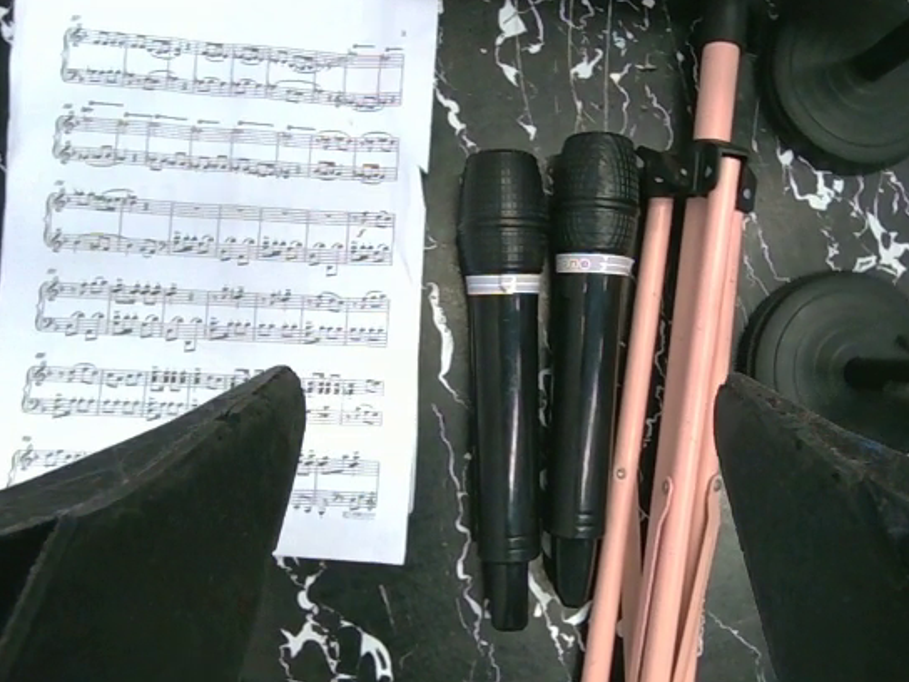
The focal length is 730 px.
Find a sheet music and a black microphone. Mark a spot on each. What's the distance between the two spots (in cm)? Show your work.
Sheet music: at (223, 101), depth ~ 37.7 cm
Black microphone: at (503, 198), depth ~ 34.7 cm
Gap across the image ~ 15.8 cm
Depth gap = 37.7 - 34.7 = 3.0 cm
Straight-line distance = sqrt(gap across the image**2 + depth gap**2) = sqrt(15.8**2 + 3.0**2) = 16.1 cm
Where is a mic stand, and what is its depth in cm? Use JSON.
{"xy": [858, 62], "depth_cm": 39.0}
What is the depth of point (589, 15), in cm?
40.3
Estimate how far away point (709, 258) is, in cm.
34.9
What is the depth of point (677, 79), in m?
0.405
